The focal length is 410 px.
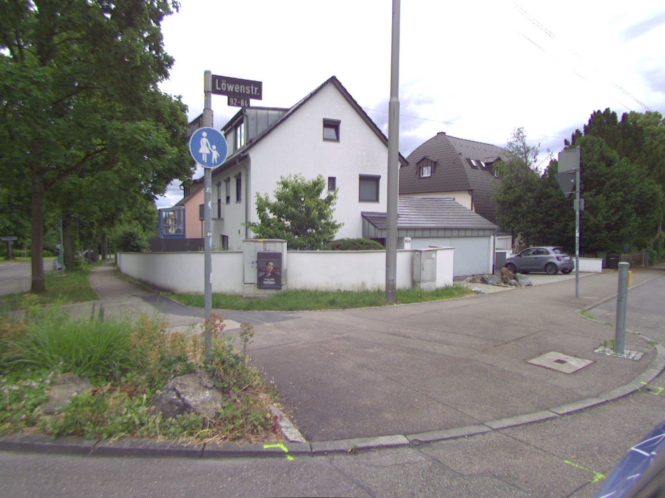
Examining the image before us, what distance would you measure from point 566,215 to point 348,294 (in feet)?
76.4

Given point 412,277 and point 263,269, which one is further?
point 412,277

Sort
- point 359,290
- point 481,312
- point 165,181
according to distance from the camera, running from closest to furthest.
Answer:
point 481,312 → point 359,290 → point 165,181

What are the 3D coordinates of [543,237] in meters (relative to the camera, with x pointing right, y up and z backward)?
(14.32, 0.79, -28.88)

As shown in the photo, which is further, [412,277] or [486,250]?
[486,250]

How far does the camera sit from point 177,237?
116 ft

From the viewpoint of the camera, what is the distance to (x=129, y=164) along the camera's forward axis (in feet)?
34.8

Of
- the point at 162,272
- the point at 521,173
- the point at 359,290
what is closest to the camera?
the point at 359,290

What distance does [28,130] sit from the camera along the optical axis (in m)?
8.98

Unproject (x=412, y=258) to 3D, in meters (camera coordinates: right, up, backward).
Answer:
(2.25, -0.25, -11.75)

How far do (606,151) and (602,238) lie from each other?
5.67m

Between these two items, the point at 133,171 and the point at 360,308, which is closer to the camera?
the point at 360,308

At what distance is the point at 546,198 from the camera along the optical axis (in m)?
28.2

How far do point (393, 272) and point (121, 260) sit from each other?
1760 cm

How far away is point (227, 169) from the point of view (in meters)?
22.1

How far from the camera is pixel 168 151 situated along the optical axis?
14249mm

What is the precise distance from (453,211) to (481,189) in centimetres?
1051

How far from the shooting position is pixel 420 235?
20932 mm

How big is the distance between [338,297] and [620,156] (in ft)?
104

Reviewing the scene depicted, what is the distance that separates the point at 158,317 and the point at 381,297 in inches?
189

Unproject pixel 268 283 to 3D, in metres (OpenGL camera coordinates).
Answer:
(-1.63, -0.84, -10.40)

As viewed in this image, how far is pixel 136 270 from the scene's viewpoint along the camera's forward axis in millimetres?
17303

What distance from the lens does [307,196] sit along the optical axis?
500 inches
